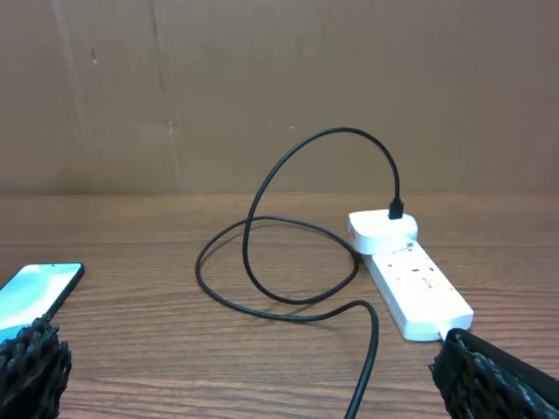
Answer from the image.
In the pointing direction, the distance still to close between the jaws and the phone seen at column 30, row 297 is 24.3 cm.
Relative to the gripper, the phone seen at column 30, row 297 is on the left.
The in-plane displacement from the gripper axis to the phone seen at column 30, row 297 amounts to 23.9 cm to the left and 17.6 cm down.
